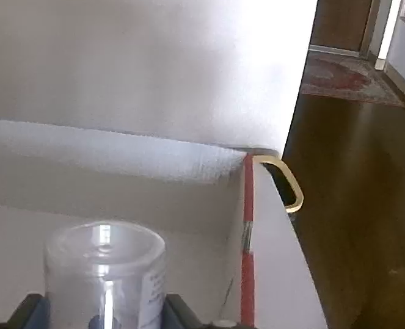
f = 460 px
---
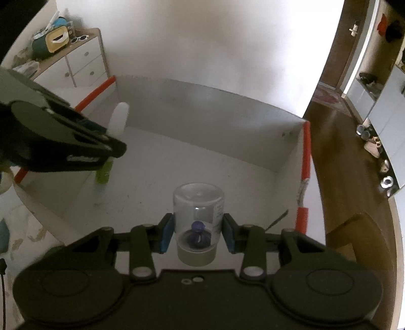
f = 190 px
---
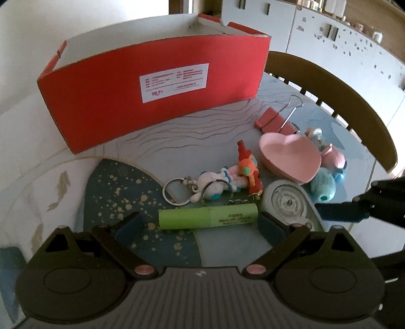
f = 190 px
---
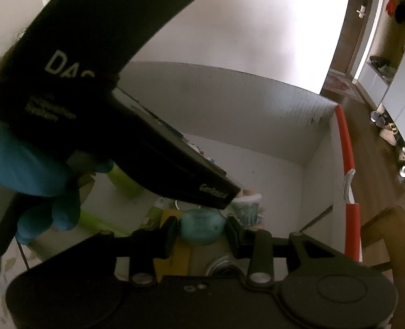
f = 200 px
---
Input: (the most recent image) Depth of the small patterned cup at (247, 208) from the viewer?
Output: 16 cm
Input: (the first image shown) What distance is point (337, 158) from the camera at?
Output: 189 cm
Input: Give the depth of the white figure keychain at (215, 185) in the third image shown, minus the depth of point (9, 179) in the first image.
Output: -25 cm
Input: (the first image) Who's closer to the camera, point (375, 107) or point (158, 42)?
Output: Point (158, 42)
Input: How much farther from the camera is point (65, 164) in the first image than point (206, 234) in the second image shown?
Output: 27 cm
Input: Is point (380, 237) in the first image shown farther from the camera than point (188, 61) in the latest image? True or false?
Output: True
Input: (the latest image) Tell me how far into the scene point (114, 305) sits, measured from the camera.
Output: 4 cm
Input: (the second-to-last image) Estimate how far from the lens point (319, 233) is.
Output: 8 cm
